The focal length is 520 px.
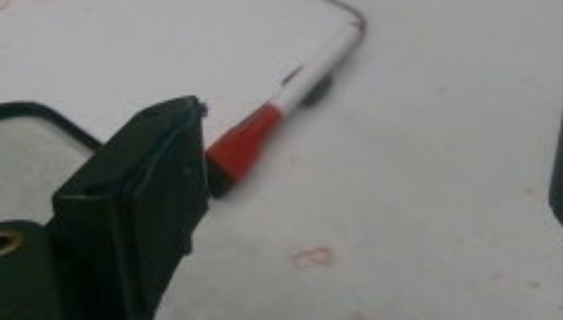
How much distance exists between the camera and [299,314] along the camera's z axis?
0.170 m

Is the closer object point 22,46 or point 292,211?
point 292,211

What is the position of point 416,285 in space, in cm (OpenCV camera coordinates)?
(4.7, 4.3, 17.8)

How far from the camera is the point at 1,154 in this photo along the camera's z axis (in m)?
0.208

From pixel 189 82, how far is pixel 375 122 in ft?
0.282

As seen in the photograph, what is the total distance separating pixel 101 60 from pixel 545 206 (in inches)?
8.04

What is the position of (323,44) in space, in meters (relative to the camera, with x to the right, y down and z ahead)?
(0.022, -0.060, 0.263)

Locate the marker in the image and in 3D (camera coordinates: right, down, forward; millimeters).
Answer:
[294, 106], at (7, -24, 233)

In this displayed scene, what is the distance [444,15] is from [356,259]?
0.181m

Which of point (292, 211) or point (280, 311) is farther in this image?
point (292, 211)

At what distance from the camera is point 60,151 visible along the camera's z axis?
211 mm

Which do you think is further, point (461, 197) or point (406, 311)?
point (461, 197)

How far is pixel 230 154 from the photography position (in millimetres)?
202

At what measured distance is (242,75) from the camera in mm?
243

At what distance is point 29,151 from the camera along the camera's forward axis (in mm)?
210

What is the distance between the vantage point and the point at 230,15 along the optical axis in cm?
27.6

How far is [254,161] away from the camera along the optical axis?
0.208 m

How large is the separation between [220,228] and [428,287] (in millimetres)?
75
